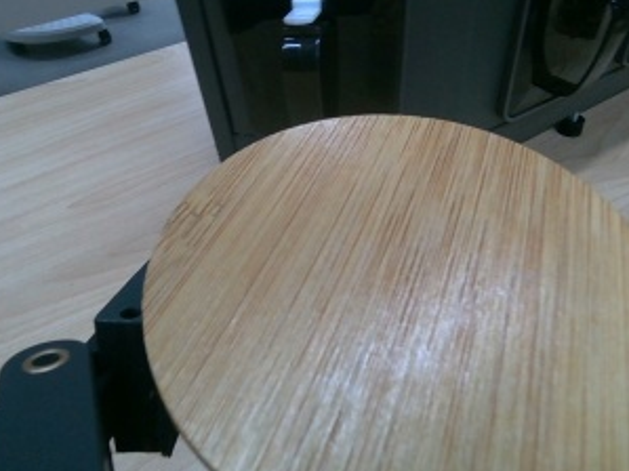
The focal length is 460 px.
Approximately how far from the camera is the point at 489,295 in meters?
0.07

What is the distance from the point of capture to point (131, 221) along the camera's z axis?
0.28m

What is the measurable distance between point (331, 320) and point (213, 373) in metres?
0.02

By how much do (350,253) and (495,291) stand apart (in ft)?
0.08

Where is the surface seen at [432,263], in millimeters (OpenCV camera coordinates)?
(19, 5, 73)

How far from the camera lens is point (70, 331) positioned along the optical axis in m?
0.23

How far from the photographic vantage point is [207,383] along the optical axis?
0.06 metres

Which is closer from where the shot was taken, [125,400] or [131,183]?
[125,400]

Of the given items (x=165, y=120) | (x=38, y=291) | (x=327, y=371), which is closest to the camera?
(x=327, y=371)

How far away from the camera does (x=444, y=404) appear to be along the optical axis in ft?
0.19

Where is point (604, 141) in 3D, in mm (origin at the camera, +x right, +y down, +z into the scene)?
(190, -61, 295)

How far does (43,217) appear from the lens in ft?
0.95

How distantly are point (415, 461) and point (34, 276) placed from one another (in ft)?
0.87

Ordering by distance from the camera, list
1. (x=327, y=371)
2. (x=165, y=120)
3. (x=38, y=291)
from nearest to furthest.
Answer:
(x=327, y=371) < (x=38, y=291) < (x=165, y=120)

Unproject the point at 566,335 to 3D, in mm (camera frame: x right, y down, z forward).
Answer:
(36, 14, 64)

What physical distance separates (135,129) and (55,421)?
0.33 metres

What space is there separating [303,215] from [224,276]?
1.8cm

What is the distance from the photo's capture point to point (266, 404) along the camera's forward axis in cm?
5.8

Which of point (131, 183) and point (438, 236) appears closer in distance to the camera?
point (438, 236)

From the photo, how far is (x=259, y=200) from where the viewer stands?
0.08 m

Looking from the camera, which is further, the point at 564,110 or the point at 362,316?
the point at 564,110

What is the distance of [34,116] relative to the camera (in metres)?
0.37
